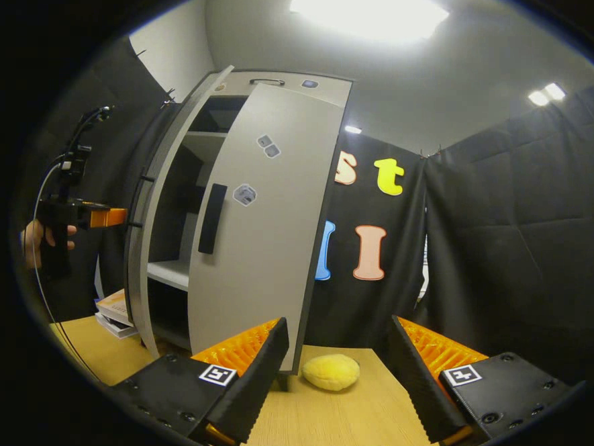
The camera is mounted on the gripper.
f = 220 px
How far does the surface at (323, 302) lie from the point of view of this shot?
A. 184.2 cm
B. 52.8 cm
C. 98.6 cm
C
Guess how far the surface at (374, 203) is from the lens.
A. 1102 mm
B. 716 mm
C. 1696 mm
A
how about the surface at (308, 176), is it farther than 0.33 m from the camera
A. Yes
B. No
A
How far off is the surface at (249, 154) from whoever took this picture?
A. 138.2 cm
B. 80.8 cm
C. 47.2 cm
C
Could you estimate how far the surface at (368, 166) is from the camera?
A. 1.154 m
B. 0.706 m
A
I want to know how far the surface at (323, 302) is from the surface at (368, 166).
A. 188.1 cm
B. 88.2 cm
B
